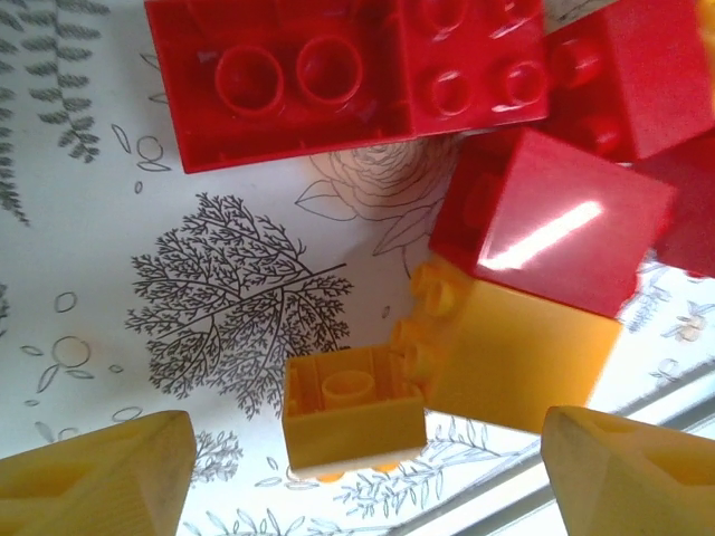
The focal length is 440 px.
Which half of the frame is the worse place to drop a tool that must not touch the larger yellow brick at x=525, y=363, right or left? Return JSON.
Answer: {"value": "right"}
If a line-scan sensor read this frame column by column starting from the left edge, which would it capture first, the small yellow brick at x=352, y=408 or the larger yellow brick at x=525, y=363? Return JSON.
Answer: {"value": "the small yellow brick"}
